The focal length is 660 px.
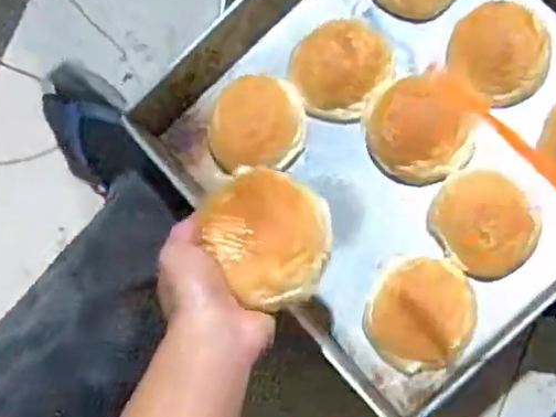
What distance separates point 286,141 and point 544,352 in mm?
387

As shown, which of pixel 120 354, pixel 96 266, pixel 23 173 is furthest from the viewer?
pixel 23 173

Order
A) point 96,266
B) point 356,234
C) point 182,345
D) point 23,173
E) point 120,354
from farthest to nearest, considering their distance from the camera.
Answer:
1. point 23,173
2. point 356,234
3. point 96,266
4. point 120,354
5. point 182,345

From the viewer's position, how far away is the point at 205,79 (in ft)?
2.36

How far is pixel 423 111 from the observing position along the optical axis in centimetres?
63.1

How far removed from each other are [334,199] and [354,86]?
12.0 centimetres

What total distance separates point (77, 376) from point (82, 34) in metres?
0.62

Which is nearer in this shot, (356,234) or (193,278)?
(193,278)

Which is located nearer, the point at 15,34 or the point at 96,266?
the point at 96,266

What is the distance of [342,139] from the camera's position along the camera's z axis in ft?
2.30

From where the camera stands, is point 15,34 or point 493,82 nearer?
point 493,82

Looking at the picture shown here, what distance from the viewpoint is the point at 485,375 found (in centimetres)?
75.8

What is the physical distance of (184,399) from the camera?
1.309 feet

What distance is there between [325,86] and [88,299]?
299 millimetres

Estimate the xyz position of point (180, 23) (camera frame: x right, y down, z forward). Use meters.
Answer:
(-0.129, -0.252, 0.953)

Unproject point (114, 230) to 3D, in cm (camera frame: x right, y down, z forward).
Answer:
(-15.5, 2.2, 66.7)

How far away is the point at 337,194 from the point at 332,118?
0.271ft

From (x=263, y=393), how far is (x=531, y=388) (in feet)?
1.09

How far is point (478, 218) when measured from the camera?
60.7 centimetres

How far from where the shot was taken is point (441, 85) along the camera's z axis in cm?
62.2

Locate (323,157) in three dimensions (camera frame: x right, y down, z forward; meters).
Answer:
(0.050, -0.053, 0.702)

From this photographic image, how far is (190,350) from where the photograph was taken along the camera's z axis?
1.363 feet

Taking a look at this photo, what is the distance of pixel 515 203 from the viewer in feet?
1.93
